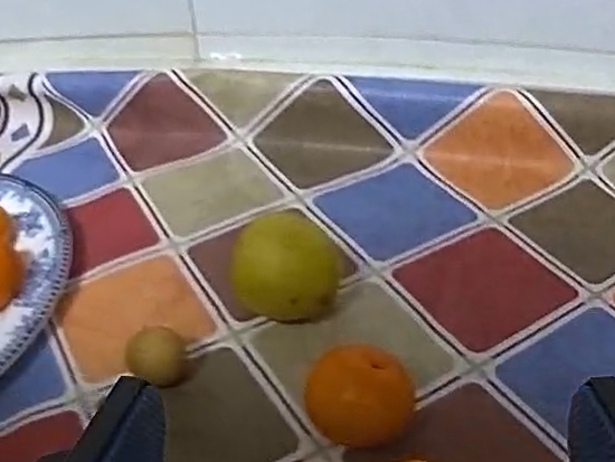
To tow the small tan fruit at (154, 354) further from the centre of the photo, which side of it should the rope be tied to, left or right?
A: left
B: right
A
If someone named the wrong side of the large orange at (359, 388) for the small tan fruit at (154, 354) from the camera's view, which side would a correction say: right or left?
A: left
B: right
A
